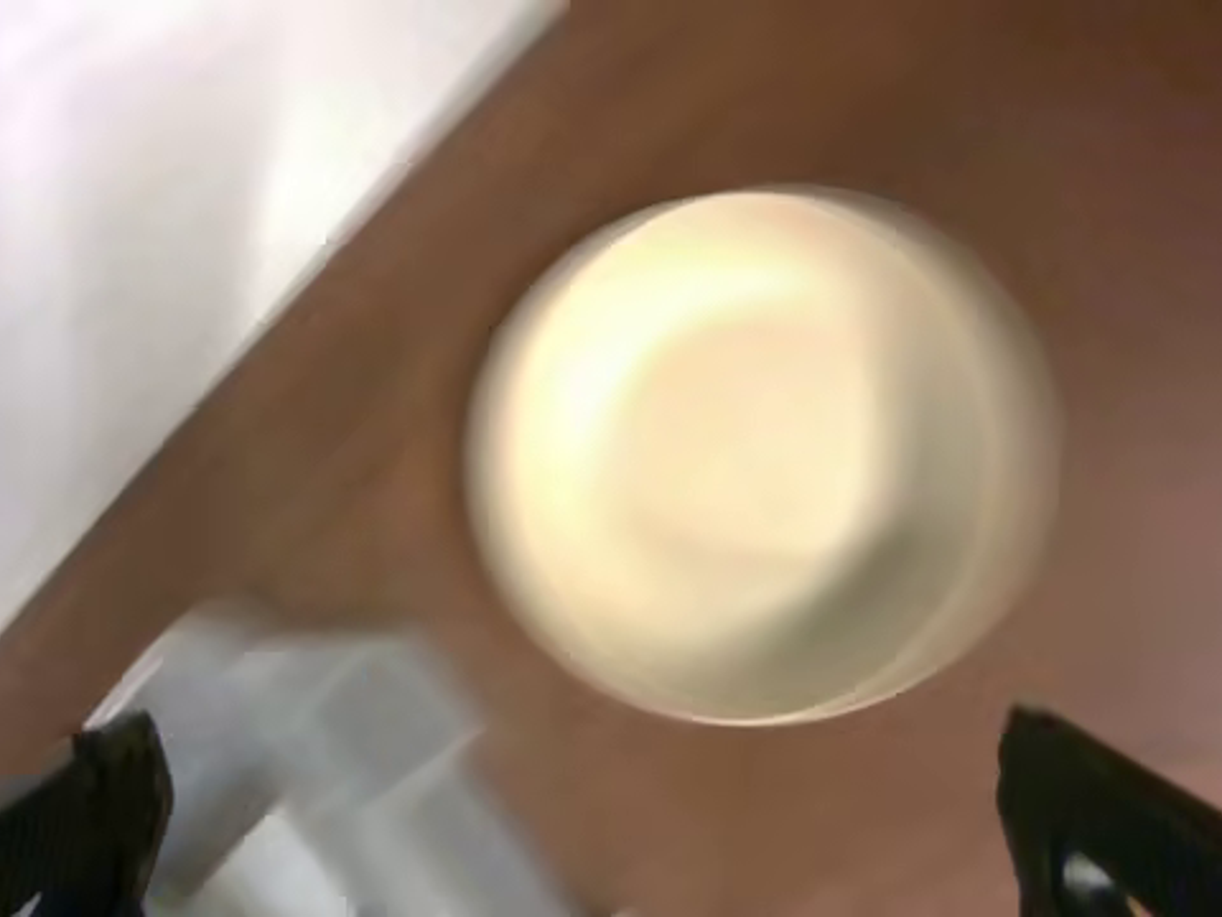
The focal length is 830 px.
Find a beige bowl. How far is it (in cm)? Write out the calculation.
Pixel: (765, 431)
Endpoints: (469, 457), (1052, 457)
Span in the image = 1052 - 469 = 583 px
True span: about 24.6 cm
Depth = focal length * true span / span in the image = 830 * 24.6 / 583 = 35.0 cm
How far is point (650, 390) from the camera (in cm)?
36.8
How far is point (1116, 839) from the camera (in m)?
0.070
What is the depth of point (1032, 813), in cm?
8.3
